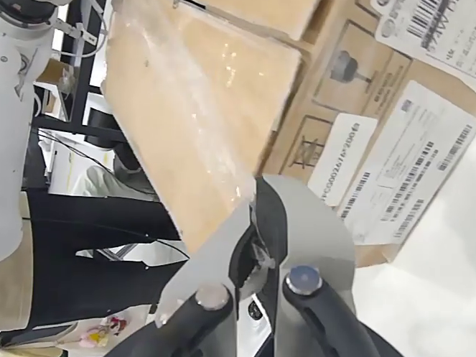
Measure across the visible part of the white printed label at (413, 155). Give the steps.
True size ≈ 10.5 cm
Endpoints: (361, 244), (446, 100)
Apparent size = √((446 − 361)² + (244 − 100)²) = 167 px
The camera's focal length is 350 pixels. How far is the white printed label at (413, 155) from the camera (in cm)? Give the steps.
Distance from the camera = focal length × true size ÷ apparent size = 350 × 10.5 ÷ 167 = 22.0 cm
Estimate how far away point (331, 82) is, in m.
0.147
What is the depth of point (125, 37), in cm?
31.5
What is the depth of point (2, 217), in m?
0.505
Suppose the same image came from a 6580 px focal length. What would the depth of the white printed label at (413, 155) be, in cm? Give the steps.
Distance from the camera = focal length × true size ÷ apparent size = 6580 × 10.5 ÷ 167 = 413.7 cm
